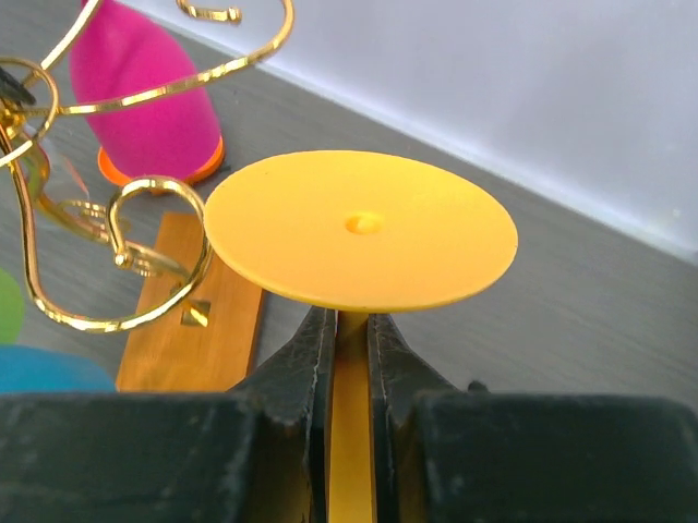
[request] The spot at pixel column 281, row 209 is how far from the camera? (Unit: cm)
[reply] ~11.8 cm
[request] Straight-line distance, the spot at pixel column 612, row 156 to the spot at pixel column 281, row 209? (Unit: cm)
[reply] ~55.9 cm
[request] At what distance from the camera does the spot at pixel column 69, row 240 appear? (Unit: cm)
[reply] ~53.4 cm
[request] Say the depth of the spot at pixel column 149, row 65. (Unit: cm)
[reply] ~41.1 cm
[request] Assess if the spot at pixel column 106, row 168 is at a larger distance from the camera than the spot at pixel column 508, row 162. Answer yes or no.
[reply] no
